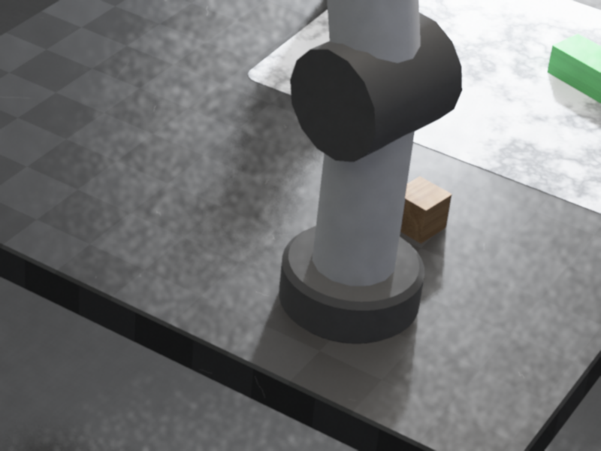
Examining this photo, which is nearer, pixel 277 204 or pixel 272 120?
pixel 277 204

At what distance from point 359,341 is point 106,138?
286mm

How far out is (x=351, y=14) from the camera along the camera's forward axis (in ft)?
3.223

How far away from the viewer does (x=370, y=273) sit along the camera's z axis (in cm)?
108.1

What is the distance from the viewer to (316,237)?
1089mm

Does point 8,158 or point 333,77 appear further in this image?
point 8,158

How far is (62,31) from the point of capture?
138.0cm

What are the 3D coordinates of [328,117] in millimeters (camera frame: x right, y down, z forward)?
(17, -64, 1012)

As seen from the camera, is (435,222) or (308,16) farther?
(308,16)

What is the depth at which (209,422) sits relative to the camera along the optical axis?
2005 millimetres

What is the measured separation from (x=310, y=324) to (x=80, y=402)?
973 mm

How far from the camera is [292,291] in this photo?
1.090 metres

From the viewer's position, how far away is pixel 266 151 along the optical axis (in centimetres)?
126.4

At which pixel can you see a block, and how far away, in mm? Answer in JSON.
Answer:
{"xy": [424, 210], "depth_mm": 1171}

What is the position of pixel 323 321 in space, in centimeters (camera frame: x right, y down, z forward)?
(1.5, 6.1, 108.2)

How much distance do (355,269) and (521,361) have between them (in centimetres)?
12.4

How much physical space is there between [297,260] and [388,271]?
6.0 centimetres

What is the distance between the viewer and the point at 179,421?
200.2 centimetres
